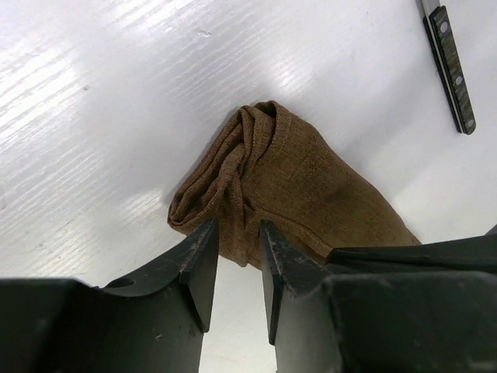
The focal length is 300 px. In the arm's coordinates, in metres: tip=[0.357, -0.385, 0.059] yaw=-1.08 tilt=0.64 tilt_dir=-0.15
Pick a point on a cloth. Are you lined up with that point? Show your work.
Cloth: at (269, 167)
Where the gripper would land if lowered straight down: (228, 212)
Error right in the image: about 0.030 m
Error up in the image: about 0.018 m
Image right, in the arm's axes = (cos(yaw), sin(yaw)) = (cos(-1.08), sin(-1.08)) = (0.471, -0.882)
Image up, in the arm's axes = (-sin(yaw), cos(yaw)) = (0.882, 0.471)
Move = error right * image right + error up * image up = 0.030 * (0.471, -0.882) + 0.018 * (0.882, 0.471) = (0.030, -0.018) m
Target = tip + move = (0.357, -0.385) + (0.030, -0.018) = (0.387, -0.403) m
Length of the move = sqrt(0.030^2 + (-0.018)^2) = 0.035 m
Lined up (within 0.02 m)? 0.035 >= 0.02, so no
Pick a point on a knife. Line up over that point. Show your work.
Knife: at (436, 15)
Where the gripper would land if lowered straight down: (228, 212)
Error right in the image: about 0.152 m
Error up in the image: about 0.101 m
Image right, in the arm's axes = (cos(yaw), sin(yaw)) = (cos(-1.08), sin(-1.08)) = (0.471, -0.882)
Image up, in the arm's axes = (-sin(yaw), cos(yaw)) = (0.882, 0.471)
Move = error right * image right + error up * image up = 0.152 * (0.471, -0.882) + 0.101 * (0.882, 0.471) = (0.161, -0.086) m
Target = tip + move = (0.357, -0.385) + (0.161, -0.086) = (0.518, -0.471) m
Length of the move = sqrt(0.161^2 + (-0.086)^2) = 0.183 m
Lined up to begin with (within 0.02 m)? 0.183 >= 0.02, so no
